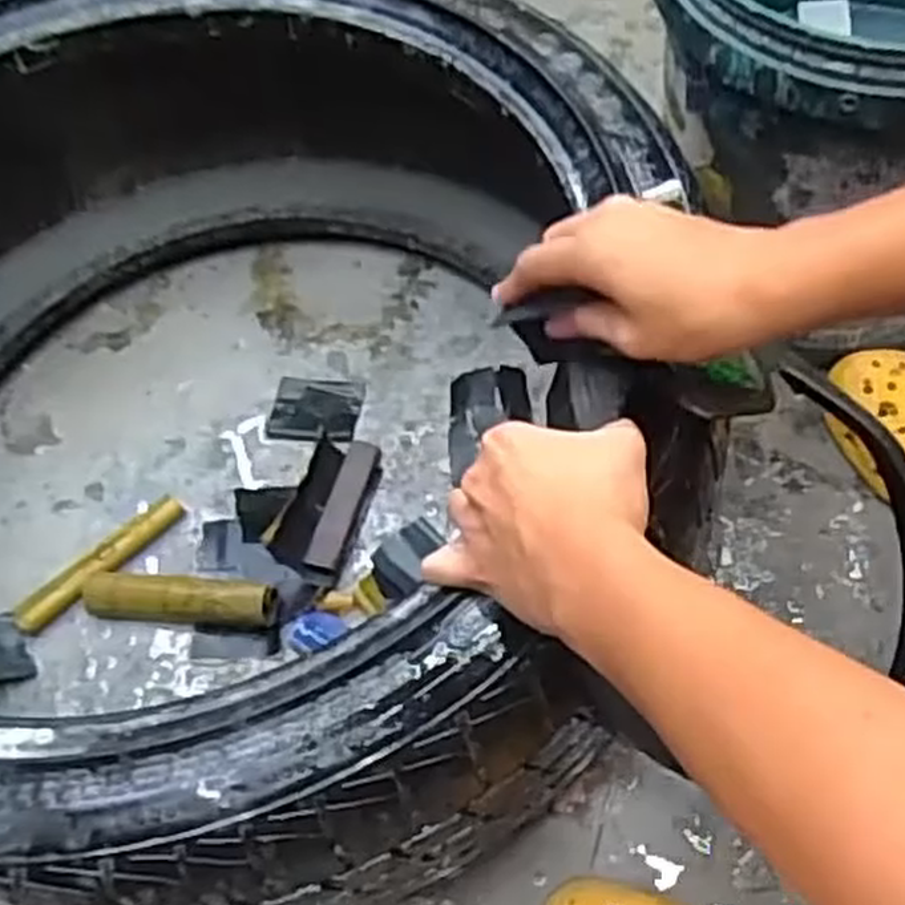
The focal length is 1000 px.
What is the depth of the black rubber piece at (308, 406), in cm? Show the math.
Endpoints: (271, 407), (360, 414)
Real span ≈ 7.5 cm
Span in pixels = sqrt((360 - 271)^2 + (414 - 407)^2) = 89 px
Depth = focal length * real span / span in pixels = 1000 * 7.5 / 89 = 84.3 cm
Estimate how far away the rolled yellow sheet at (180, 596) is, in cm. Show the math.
Endpoints: (80, 593), (279, 608)
Real span ≈ 14.8 cm
Span in pixels = sqrt((279 - 80)^2 + (608 - 593)^2) = 200 px
Depth = focal length * real span / span in pixels = 1000 * 14.8 / 200 = 74.0 cm
